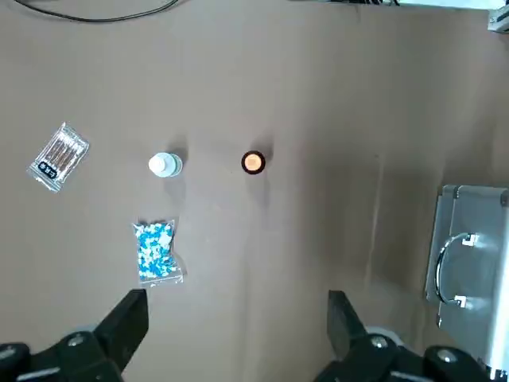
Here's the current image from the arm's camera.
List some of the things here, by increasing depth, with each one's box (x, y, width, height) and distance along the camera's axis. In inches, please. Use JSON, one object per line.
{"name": "small black round container", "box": [241, 150, 25, 25], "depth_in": 21.3}
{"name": "small white bottle", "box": [149, 153, 34, 24], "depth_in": 21.5}
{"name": "silver foil packet", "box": [27, 123, 62, 70], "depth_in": 25.2}

